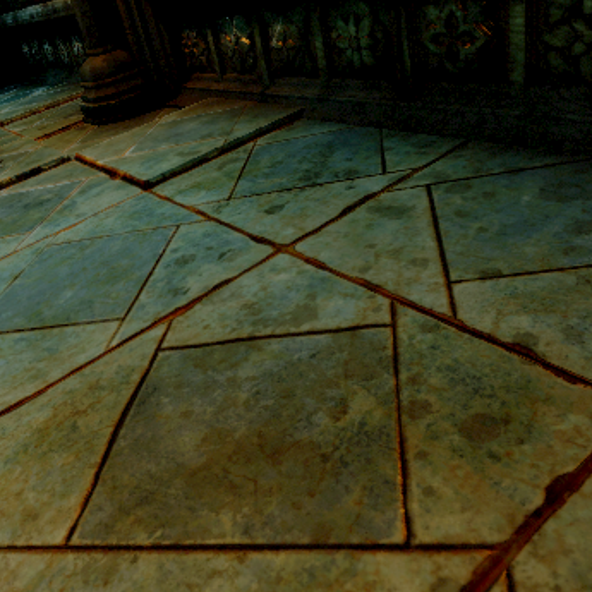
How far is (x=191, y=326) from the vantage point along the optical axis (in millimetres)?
1388

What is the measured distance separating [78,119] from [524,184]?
3.16 m

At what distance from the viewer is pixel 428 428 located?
104 centimetres

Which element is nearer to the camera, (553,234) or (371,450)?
(371,450)

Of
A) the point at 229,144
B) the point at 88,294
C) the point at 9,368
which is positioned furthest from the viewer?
the point at 229,144

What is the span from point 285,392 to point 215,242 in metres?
0.73

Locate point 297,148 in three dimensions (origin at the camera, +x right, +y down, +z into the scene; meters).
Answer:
(0.00, -0.63, 2.32)

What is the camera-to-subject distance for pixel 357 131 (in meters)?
2.35

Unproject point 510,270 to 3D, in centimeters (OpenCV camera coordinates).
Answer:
(48, -7, 138)

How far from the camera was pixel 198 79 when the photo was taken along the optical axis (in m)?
3.37

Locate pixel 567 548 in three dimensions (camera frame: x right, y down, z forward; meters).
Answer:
(0.35, 0.33, 0.85)

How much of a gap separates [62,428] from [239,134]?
5.69 feet

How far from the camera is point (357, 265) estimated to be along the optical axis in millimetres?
1498

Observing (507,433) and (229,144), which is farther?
(229,144)

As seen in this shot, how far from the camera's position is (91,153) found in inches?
108

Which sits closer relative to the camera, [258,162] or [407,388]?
[407,388]

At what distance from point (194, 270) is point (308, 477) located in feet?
2.65

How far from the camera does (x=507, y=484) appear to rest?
933mm

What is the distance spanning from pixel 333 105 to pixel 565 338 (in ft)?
5.61

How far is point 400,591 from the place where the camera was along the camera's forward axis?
2.70 feet

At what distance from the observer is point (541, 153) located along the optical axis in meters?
1.86

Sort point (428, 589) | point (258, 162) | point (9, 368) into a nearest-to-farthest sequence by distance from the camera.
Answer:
1. point (428, 589)
2. point (9, 368)
3. point (258, 162)

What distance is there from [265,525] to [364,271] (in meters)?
0.73
